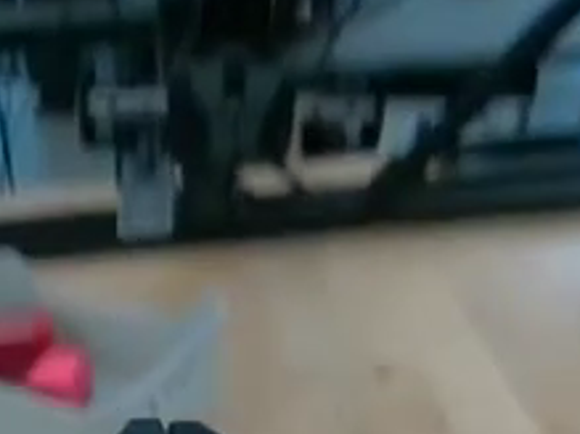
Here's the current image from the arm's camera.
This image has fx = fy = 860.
The estimated depth of the point at (287, 22) from the camera is 53.7 cm.
As the crow flies, the point at (493, 239) to the point at (11, 308) is 40.6 cm.
In this image, the depth of the point at (11, 308) is roughly 57.8 cm.
The camera sees the point at (62, 300) at a depth of 57.6 cm.
The point at (427, 305) lies at roughly 67.2 cm from the camera.
The distance separating the point at (480, 62) and the point at (62, 300) is roughly 61.6 cm.
